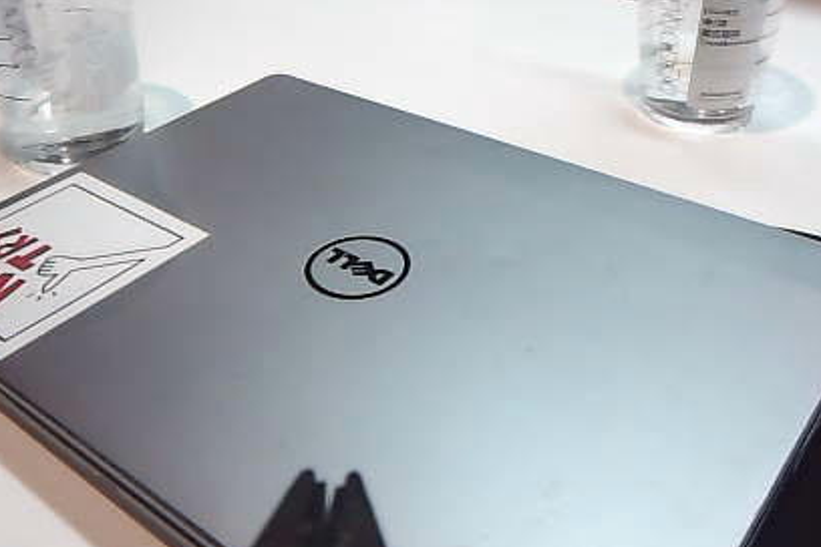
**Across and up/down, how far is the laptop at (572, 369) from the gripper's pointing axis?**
Right by 5.5 cm and down by 13.2 cm.

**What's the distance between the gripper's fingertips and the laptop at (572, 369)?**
Approximately 21.2 cm.

